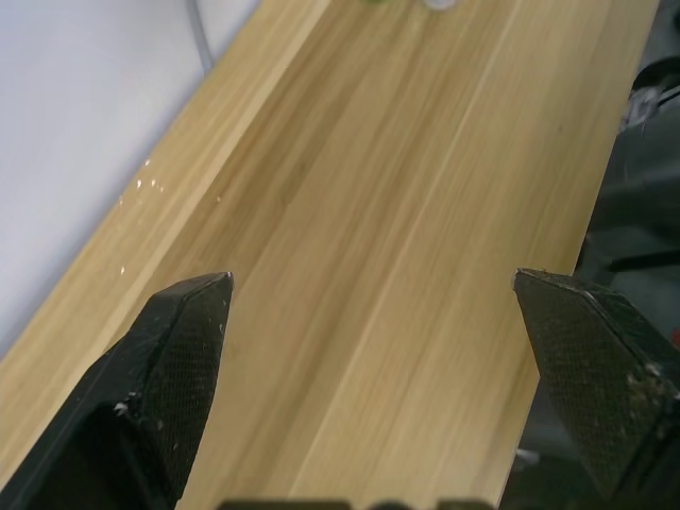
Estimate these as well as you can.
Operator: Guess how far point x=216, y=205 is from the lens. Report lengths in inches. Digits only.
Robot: 10.6
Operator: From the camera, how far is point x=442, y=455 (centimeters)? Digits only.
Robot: 21.8
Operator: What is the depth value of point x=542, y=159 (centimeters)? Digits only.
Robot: 28.2
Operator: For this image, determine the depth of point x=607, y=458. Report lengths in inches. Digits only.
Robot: 2.7
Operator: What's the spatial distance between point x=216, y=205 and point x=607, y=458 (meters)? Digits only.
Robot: 0.245
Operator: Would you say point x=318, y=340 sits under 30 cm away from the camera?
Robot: Yes
